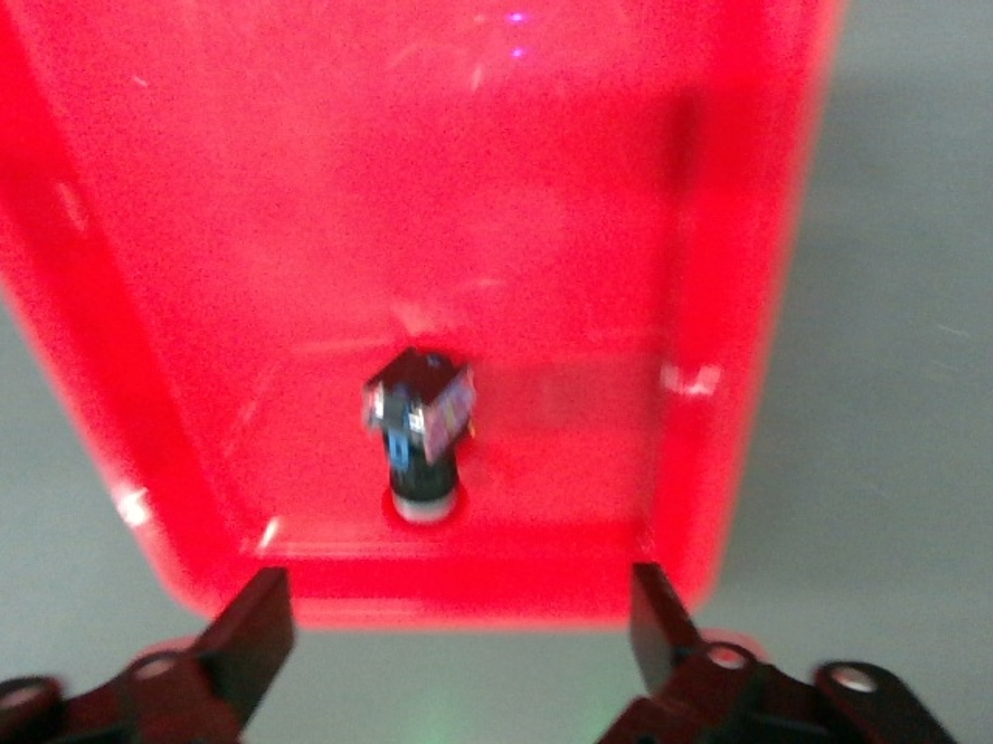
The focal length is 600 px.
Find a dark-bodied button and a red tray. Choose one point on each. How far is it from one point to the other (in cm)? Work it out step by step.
Dark-bodied button: pixel (421, 427), depth ≈ 21.0 cm
Red tray: pixel (747, 310), depth ≈ 20.9 cm
Offset across the image ≈ 12.1 cm
Depth offset = 21.0 - 20.9 = 0.1 cm
Total distance = √(offset across the image² + depth offset²) = √(12.1² + 0.1²) = 12.1 cm
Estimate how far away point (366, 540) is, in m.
0.308
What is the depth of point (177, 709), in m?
0.091
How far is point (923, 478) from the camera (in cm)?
27.2
